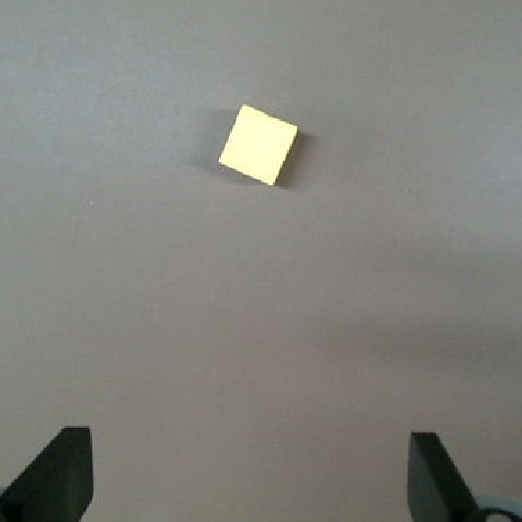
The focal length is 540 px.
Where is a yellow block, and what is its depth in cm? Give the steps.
Position in the image: (260, 140)
Opposite edges: (245, 174), (270, 117)
Span in pixels = √((270 − 245)² + (174 − 117)²) = 62 px
Physical span ≈ 6.1 cm
Distance from the camera = focal length × physical span / span in pixels = 540 × 6.1 / 62 = 53.1 cm
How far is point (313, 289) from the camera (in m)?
0.62
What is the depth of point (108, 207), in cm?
60.5
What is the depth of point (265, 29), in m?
0.57
